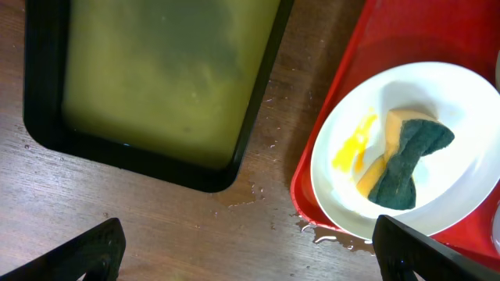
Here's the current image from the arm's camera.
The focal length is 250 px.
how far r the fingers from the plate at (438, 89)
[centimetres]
24.2 cm
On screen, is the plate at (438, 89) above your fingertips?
Yes
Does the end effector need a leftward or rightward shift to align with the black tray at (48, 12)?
Left
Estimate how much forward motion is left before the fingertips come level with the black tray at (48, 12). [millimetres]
151 mm
